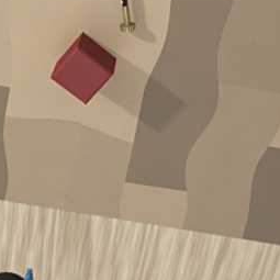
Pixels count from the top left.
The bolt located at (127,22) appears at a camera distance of 16 in.
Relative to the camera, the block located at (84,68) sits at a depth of 16 in.
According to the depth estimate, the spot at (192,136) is 18 in from the camera.
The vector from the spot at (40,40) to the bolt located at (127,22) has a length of 2 in.
